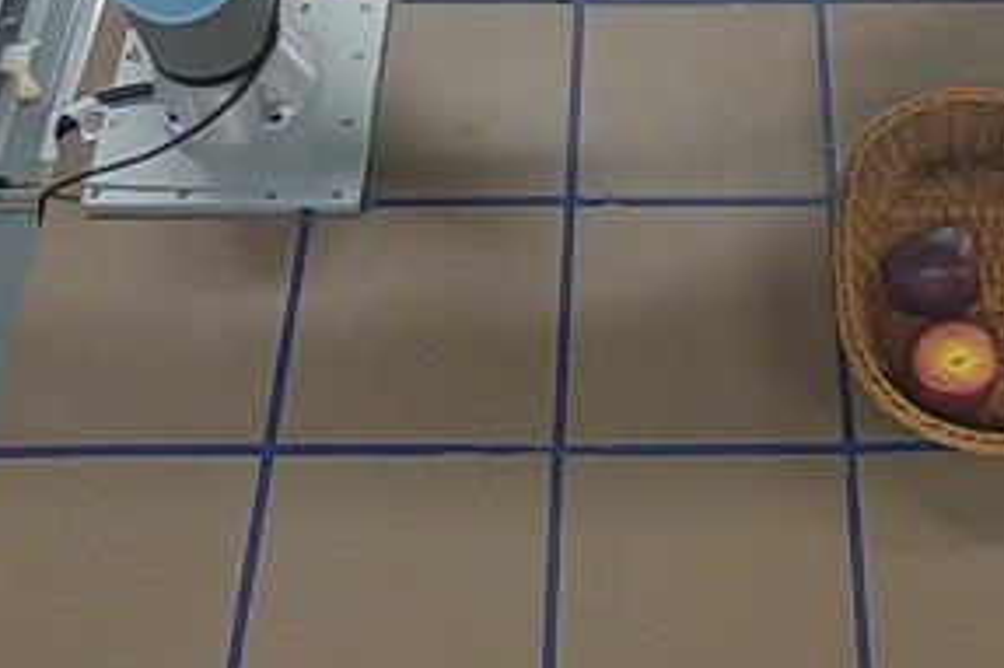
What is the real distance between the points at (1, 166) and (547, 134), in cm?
137.6
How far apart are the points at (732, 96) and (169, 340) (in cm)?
55.4
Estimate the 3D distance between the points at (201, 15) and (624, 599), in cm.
58.2
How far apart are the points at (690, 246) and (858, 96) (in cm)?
23.2
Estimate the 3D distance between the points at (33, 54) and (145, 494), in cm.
153.1
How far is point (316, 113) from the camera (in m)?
1.202
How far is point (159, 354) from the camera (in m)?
1.104
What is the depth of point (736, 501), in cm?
103.9
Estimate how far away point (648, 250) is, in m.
1.155
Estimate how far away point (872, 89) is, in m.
1.242
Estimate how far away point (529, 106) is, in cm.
123.6
